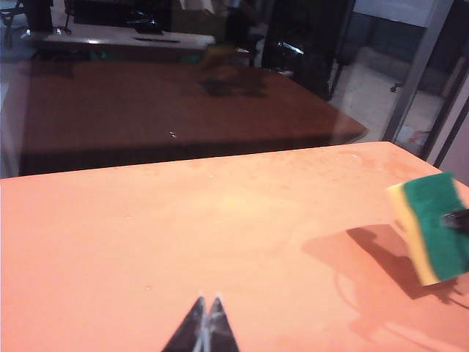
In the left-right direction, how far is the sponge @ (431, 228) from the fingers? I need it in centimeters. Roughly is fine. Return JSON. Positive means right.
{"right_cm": 19}
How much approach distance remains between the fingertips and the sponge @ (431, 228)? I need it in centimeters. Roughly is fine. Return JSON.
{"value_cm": 19}
